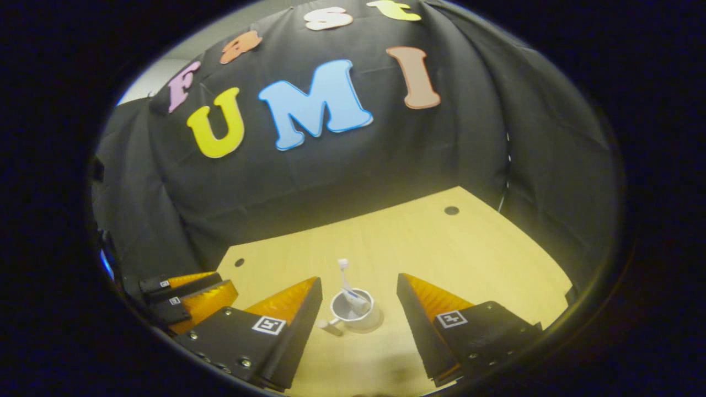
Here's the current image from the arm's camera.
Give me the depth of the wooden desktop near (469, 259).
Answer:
37.9 cm
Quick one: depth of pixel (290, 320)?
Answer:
8.1 cm
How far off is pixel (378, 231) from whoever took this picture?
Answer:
63.8 cm
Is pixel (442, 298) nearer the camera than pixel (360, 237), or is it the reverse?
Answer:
pixel (442, 298)
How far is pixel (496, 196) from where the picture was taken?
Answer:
65.2 cm
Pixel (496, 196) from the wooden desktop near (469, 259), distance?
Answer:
53.8 cm
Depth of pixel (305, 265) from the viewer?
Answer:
59.5 cm
